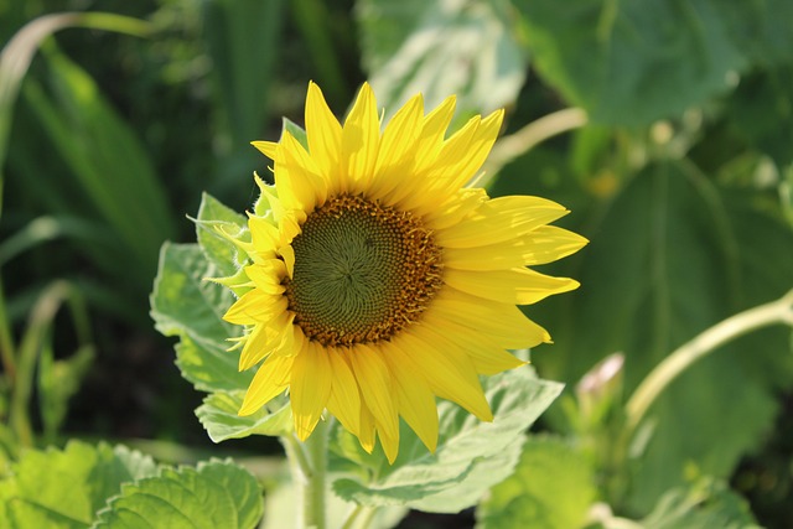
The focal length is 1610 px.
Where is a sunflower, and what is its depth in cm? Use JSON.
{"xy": [388, 273], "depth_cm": 69.0}
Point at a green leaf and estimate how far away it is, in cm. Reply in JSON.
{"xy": [455, 450], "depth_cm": 71.9}
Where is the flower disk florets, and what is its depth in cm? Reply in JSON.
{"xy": [361, 271], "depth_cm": 68.0}
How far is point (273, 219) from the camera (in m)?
0.633
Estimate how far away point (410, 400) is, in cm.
66.4
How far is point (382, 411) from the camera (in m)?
0.653
